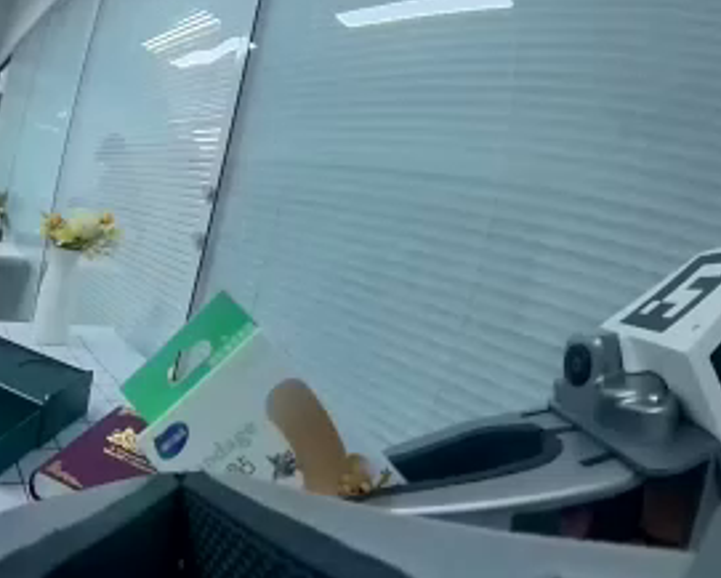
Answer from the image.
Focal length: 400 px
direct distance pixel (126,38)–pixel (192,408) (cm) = 155
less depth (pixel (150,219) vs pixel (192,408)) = pixel (192,408)
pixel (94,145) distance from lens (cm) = 117
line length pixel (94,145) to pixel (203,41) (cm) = 63
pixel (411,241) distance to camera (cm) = 65
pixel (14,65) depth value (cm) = 223
